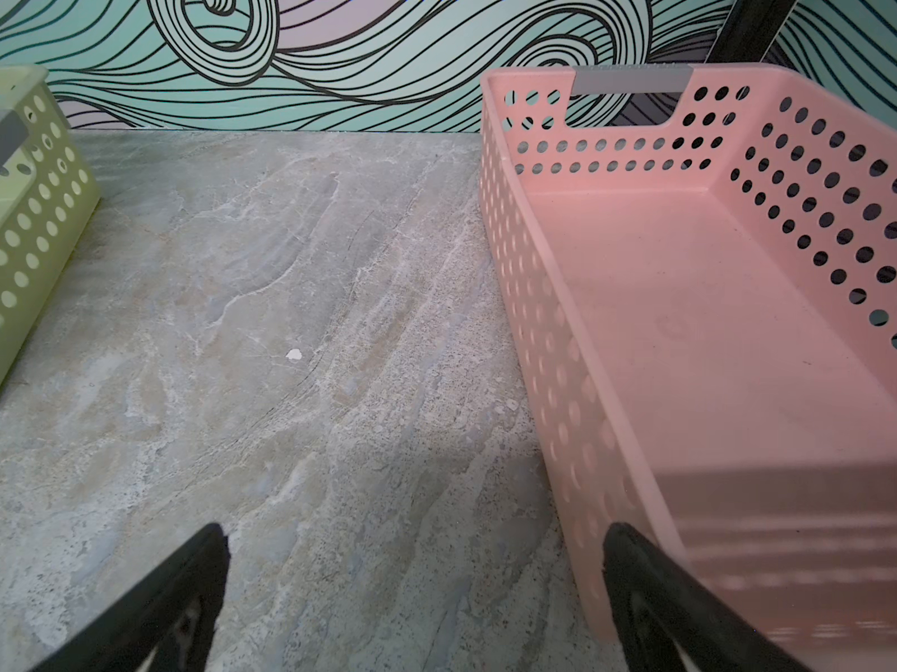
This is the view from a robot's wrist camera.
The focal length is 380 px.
Input: Before grasping the pink basket at (707, 349), should you move the gripper right? (Y/N)
Output: Y
Input: Tell me how far into the scene the pink basket at (707, 349) sits, measured from the camera. I need it in m. A rough figure will do. Leave out the unit.
Output: 0.22
